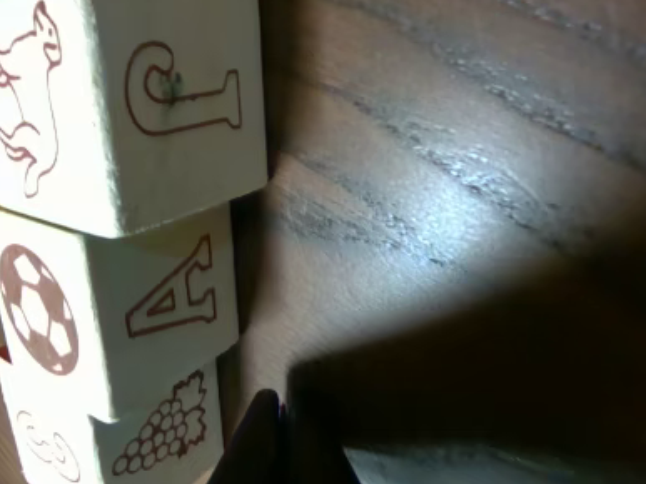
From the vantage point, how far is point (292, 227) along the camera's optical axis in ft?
0.27

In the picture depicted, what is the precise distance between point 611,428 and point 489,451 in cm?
1.6

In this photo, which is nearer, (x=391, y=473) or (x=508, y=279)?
(x=508, y=279)

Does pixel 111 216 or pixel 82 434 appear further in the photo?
pixel 82 434

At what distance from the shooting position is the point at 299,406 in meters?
0.08

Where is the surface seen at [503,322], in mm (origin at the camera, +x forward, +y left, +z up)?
(70, -22, -10)

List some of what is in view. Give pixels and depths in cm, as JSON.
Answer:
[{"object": "blocks", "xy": [122, 272], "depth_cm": 7.3}]

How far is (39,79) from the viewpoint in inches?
2.39

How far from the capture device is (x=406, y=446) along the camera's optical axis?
85 mm

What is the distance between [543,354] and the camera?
68mm

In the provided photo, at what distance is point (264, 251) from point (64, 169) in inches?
1.37

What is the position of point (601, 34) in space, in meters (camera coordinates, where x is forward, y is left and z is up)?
(0.055, -0.027, 0.020)

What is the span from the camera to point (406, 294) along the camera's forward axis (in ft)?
0.25

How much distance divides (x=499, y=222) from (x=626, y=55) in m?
0.02

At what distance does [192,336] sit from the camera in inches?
3.41

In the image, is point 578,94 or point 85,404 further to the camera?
point 85,404

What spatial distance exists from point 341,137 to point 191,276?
1.25 inches

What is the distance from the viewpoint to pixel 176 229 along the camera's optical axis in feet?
0.26
